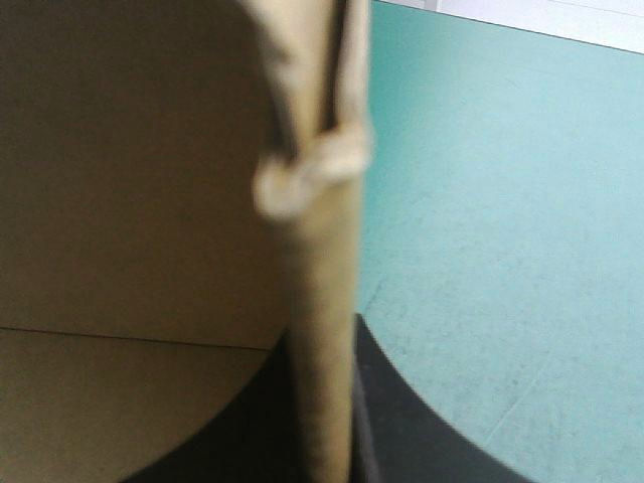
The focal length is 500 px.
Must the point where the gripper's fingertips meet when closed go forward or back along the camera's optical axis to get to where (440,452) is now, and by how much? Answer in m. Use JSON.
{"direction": "back", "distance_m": 0.056}

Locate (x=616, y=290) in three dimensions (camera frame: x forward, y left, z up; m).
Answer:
(0.273, -0.161, -0.039)

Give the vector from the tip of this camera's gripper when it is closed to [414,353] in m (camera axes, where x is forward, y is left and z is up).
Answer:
(0.131, -0.046, -0.037)

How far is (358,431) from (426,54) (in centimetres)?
38.2

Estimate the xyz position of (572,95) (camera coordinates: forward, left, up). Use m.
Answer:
(0.374, -0.187, 0.092)

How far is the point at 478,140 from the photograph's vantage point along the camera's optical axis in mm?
347

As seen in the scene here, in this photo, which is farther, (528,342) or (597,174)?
(597,174)

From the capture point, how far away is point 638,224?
0.982 ft

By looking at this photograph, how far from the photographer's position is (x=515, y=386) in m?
0.243

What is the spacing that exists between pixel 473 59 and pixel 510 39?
4.4 cm

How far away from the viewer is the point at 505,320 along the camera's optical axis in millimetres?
263

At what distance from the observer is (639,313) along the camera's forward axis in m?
0.264

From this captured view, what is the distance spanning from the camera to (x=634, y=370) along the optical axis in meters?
0.246

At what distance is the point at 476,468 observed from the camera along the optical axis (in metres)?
0.062

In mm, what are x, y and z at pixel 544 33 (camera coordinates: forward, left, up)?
(426, -190, 157)

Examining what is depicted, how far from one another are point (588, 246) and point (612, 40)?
0.223 m

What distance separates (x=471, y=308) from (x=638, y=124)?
201mm

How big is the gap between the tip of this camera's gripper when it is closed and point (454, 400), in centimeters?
14.3

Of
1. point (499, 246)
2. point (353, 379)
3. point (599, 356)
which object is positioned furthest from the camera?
point (499, 246)

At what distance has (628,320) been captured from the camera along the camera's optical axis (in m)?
0.262

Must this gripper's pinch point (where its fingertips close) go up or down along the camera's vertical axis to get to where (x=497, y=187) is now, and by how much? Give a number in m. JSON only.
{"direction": "up", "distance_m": 0.052}

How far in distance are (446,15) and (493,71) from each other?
0.285 ft

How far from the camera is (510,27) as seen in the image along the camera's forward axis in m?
0.432

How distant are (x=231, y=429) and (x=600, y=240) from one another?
283 millimetres

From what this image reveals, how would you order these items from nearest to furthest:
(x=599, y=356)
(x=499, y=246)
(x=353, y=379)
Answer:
(x=353, y=379) → (x=599, y=356) → (x=499, y=246)

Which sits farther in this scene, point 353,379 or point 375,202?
point 375,202
